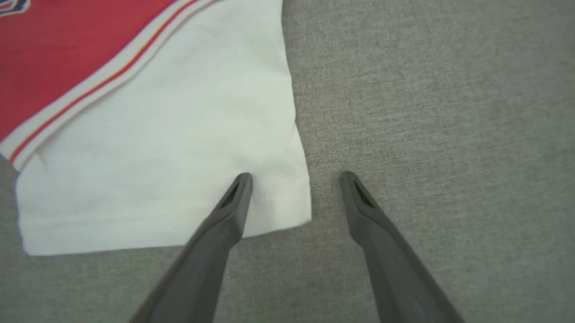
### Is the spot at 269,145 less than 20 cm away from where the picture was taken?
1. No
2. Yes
2

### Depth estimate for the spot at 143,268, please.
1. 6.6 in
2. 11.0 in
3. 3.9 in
3

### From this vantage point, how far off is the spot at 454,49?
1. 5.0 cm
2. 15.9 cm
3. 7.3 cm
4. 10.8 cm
4

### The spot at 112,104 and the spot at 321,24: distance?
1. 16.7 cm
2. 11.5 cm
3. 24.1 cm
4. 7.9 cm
2

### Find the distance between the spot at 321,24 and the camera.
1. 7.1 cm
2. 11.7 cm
2

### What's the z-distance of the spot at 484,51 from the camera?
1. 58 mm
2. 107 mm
2

